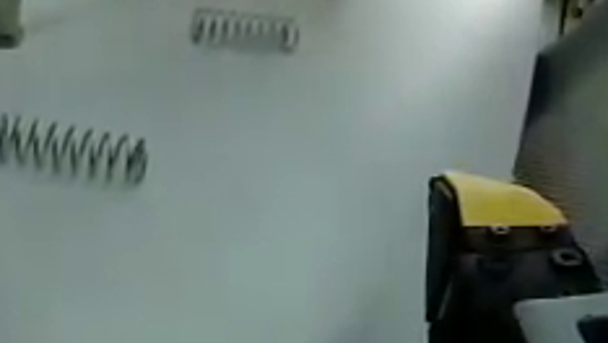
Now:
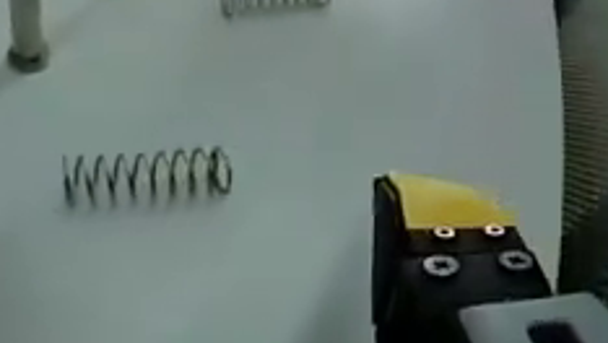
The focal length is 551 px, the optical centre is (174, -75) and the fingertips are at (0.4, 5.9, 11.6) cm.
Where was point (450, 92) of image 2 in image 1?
[392, 147]
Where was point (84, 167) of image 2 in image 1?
[19, 126]
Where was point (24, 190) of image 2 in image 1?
out of view
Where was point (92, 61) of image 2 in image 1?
[62, 51]
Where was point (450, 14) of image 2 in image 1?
[415, 79]
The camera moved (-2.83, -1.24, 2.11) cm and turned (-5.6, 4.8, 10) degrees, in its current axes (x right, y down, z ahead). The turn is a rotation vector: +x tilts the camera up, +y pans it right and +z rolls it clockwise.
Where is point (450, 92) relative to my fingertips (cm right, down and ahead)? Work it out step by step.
Same point in image 1: (392, 147)
Lens distortion: too large to triangulate
Depth ~ 20.7 cm
Right of the camera ~ 11.8 cm
Down from the camera ~ 7.2 cm
Offset = (right, down, depth) - fingertips = (11.8, 7.2, 20.7) - (0.4, 5.9, 11.6) = (11.4, 1.3, 9.1) cm
Between the fingers? no
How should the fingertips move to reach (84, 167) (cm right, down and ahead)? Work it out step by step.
Same point in image 1: (19, 126)
Lens distortion: large, but it has little effect on this depth
Without the rotation = (19, 126) rotated by (5.6, -4.8, -10) degrees = (7, 99)
Disparity in x = 7 - 84 = -77 px
Pixels from centre = 7 - 174 = -167 px
Depth = (focal length * move right - pixels from centre * move ahead) / disparity = (551 * (-2.83) - (-167) * 2.11) / (-77) = (-1559.33 - (-352.37)) / (-77) = -1206.96 / (-77) = 15.7 cm
Right of the camera ~ -2.8 cm
Down from the camera ~ 7.5 cm
Offset = (right, down, depth) - fingertips = (-2.8, 7.5, 15.7) - (0.4, 5.9, 11.6) = (-3.2, 1.6, 4.1) cm
Between the fingers? no
